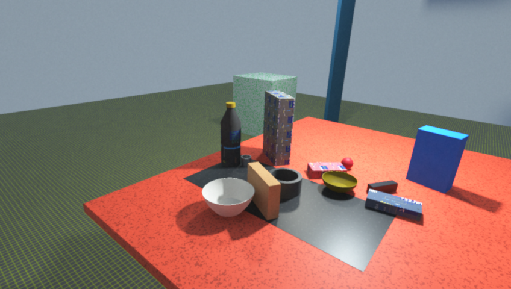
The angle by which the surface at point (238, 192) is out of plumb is 33 degrees.
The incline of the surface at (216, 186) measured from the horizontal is 66 degrees.
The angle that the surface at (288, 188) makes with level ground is 90 degrees.
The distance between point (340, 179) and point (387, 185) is 5 inches.
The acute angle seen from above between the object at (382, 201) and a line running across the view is 30 degrees.
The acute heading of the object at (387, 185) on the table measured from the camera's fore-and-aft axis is 71 degrees.
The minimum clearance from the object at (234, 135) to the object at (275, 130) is 4 inches.
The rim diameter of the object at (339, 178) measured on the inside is 4 inches.
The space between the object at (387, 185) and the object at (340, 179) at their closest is 1 inch.
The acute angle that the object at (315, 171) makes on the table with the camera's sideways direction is 5 degrees.
